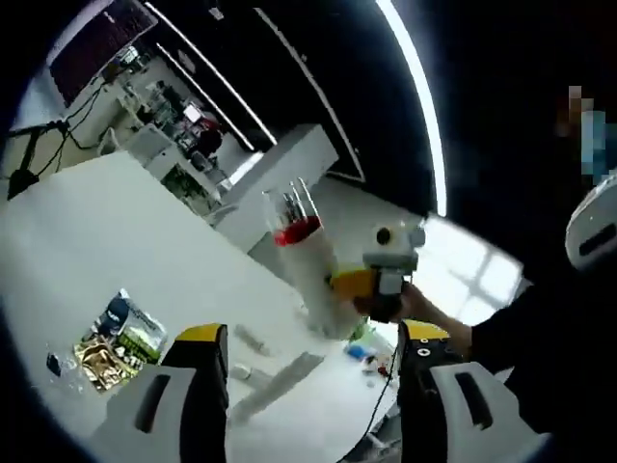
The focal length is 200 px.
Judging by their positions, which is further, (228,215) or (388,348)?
(228,215)

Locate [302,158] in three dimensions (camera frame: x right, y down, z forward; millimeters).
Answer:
(-178, -1190, 3203)

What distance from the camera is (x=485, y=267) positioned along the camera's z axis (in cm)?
194.6

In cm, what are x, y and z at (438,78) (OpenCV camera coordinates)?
(118.0, -144.0, 124.0)

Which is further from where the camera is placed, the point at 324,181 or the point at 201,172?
the point at 324,181

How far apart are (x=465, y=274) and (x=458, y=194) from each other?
1.070 metres

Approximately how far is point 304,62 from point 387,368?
3458 mm

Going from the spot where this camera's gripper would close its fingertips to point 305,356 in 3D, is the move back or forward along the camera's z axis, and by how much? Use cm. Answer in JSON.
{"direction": "forward", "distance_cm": 11.0}

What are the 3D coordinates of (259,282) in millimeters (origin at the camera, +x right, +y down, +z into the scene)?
(-285, 271, 1044)

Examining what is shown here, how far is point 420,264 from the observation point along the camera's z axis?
2505 millimetres

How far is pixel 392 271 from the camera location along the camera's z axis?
25.0cm

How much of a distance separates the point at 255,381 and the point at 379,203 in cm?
346.2

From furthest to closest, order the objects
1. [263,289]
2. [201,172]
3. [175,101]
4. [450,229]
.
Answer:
1. [175,101]
2. [201,172]
3. [450,229]
4. [263,289]

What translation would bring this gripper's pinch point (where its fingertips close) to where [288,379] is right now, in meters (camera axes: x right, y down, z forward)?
(-0.032, 0.158, 0.107)

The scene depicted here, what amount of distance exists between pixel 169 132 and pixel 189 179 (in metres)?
1.159

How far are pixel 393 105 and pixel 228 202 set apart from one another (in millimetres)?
2783

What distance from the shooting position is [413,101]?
175.2 centimetres

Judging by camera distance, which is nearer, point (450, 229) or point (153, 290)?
point (153, 290)

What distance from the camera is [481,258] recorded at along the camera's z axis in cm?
204.0

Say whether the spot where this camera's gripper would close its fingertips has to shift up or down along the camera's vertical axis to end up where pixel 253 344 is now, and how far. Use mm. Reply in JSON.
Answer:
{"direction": "down", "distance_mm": 252}

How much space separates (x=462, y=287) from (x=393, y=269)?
102.34 inches

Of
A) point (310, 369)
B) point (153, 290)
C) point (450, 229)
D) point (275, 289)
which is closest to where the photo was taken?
point (310, 369)

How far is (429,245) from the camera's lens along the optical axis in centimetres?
257.8

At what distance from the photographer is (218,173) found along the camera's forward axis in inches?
135.87

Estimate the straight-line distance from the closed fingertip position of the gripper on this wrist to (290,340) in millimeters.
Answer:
691

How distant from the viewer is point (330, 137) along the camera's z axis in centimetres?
348.3

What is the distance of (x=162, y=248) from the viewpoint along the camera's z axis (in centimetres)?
46.9
